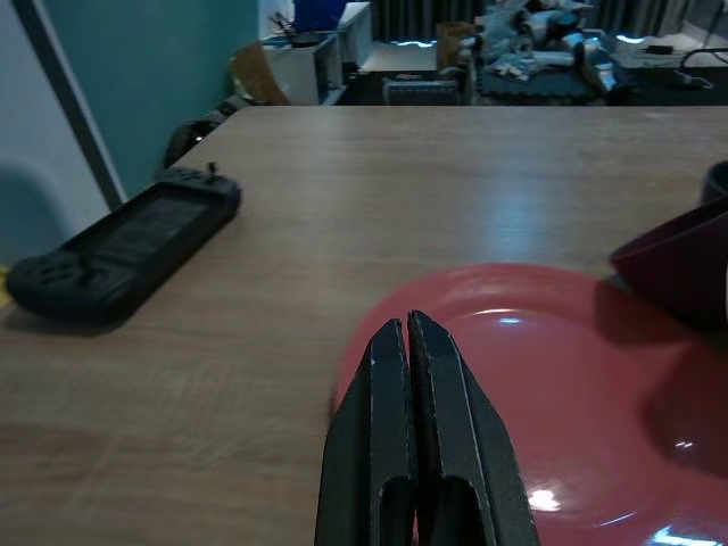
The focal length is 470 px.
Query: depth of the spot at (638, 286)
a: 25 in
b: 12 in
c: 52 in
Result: b: 12 in
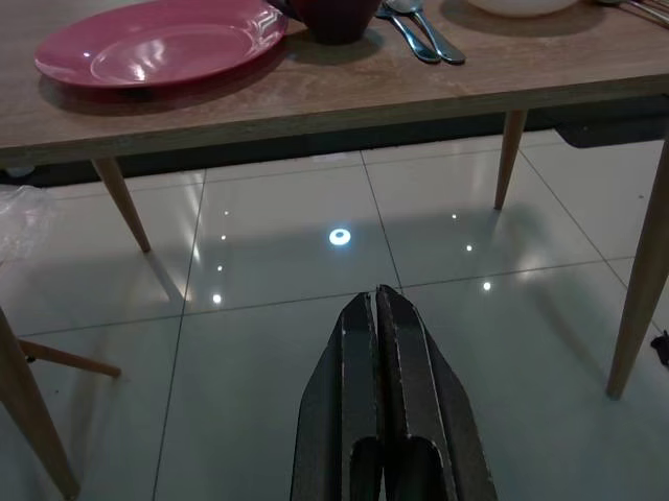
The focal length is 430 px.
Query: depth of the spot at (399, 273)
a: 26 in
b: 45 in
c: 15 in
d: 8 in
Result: b: 45 in
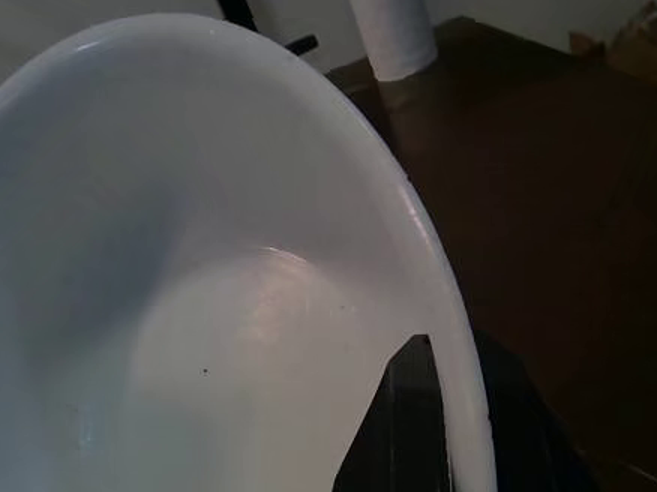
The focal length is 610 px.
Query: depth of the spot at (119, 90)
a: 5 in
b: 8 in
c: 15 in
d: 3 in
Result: a: 5 in
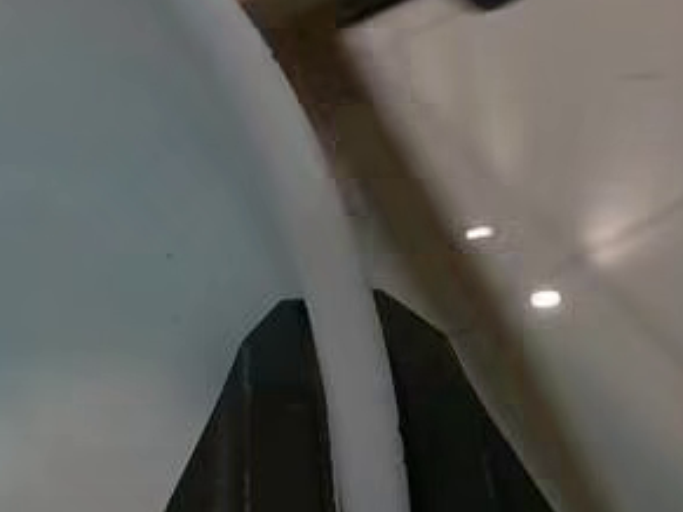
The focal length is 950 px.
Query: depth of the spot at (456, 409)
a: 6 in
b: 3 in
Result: b: 3 in
